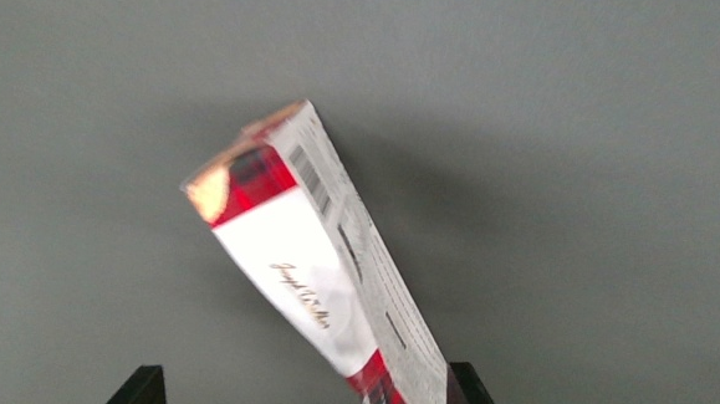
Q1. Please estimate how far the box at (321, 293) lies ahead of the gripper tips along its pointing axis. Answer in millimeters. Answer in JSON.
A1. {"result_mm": 11}

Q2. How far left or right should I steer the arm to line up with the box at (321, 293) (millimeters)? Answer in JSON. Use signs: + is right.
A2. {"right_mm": 6}

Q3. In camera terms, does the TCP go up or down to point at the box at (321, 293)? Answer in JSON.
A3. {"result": "up"}

